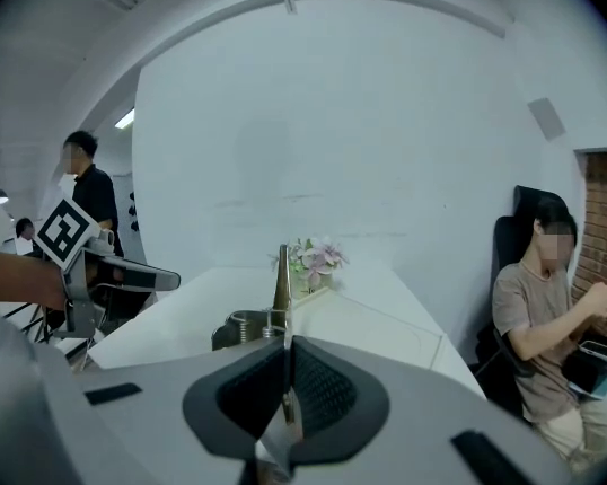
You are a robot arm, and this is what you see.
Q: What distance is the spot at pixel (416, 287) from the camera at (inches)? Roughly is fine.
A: 26 in.
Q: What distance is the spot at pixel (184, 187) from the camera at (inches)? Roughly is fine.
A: 27 in.
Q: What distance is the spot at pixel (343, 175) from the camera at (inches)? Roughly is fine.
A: 24 in.
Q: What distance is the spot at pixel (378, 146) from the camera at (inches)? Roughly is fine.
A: 22 in.
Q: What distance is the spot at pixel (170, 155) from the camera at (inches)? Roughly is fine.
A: 26 in.
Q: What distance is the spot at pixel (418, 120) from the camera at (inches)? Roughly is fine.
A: 20 in.
